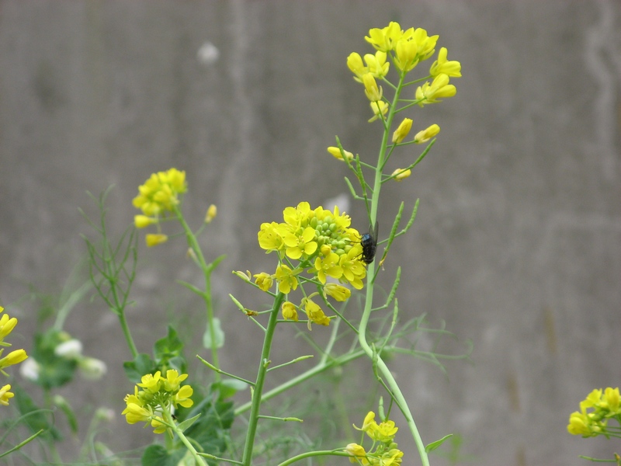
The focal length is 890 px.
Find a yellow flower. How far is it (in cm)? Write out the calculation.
Position in the image: (161, 192)
Edges: (137, 208), (185, 173)
Size in pixels = √((185 − 137)² + (208 − 173)²) = 59 px
Actual size ≈ 1.7 cm
Depth = focal length × actual size ÷ size in pixels = 890 × 1.7 ÷ 59 = 25.6 cm
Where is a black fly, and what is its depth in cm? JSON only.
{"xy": [369, 244], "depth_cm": 19.5}
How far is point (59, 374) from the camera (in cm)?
30.7
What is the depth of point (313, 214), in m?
0.19
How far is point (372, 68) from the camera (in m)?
0.21
